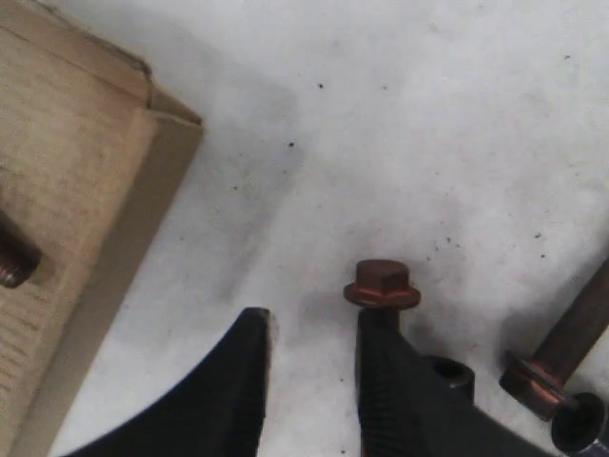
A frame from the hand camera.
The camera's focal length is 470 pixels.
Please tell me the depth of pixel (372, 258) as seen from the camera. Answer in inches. 5.3 inches
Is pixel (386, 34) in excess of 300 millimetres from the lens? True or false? False
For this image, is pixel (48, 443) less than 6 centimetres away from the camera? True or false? False
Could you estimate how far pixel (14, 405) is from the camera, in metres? 0.101 metres
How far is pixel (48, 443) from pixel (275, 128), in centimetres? 10.9 centimetres
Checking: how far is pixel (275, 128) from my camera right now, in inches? 5.2 inches
